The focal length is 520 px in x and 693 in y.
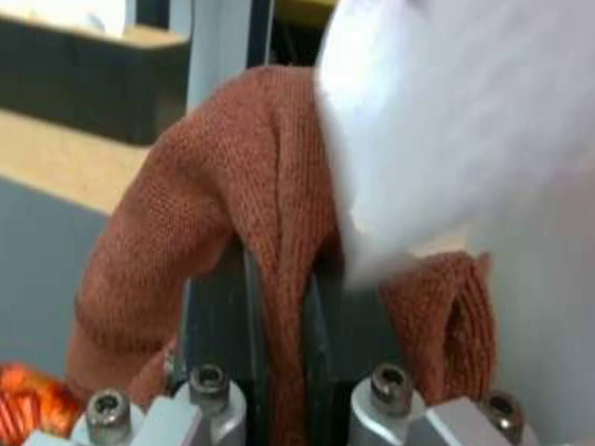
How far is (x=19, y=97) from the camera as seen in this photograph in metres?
0.536

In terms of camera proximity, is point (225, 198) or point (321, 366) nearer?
point (321, 366)

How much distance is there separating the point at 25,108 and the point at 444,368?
0.547 m

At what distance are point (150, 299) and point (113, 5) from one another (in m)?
0.451

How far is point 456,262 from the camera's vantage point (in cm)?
12.8

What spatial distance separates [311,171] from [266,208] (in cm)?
1.4

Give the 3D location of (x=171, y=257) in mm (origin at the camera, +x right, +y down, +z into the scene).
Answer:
(-36, 7, 141)

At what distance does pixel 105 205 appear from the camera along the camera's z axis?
1.374 ft

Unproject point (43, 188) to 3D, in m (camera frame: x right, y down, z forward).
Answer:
(-0.220, -0.023, 0.422)

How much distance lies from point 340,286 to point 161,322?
2.28 inches

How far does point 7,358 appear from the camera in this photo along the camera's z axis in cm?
26.2

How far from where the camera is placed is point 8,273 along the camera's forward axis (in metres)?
0.320

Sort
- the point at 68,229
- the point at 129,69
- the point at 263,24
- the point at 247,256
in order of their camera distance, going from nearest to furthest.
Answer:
the point at 247,256 < the point at 68,229 < the point at 129,69 < the point at 263,24

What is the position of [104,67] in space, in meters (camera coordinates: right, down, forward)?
(-0.198, -0.120, 0.508)

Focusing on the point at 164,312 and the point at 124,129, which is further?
the point at 124,129

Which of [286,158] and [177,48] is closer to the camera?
[286,158]

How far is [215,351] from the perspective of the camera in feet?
0.310

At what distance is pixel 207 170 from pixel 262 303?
0.039 m

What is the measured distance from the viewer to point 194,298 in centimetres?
10.8

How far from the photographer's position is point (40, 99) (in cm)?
53.2

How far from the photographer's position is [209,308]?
106 mm

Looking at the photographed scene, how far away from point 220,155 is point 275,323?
1.73 inches

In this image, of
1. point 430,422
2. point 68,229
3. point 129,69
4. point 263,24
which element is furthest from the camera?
point 263,24
